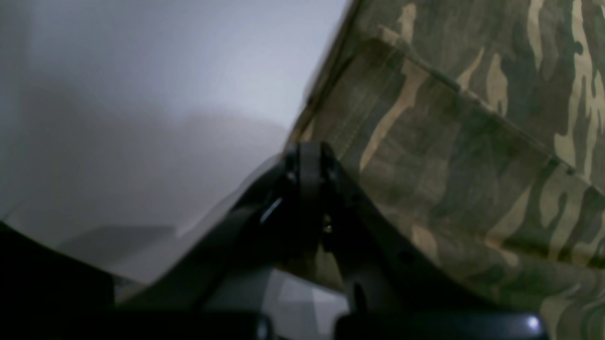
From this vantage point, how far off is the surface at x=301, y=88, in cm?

12.6

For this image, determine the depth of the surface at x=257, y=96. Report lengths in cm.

12.5

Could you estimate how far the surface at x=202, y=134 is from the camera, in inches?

4.8

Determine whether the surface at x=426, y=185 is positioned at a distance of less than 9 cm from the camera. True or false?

false

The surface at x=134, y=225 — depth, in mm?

118

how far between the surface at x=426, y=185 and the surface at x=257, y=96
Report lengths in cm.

9.3

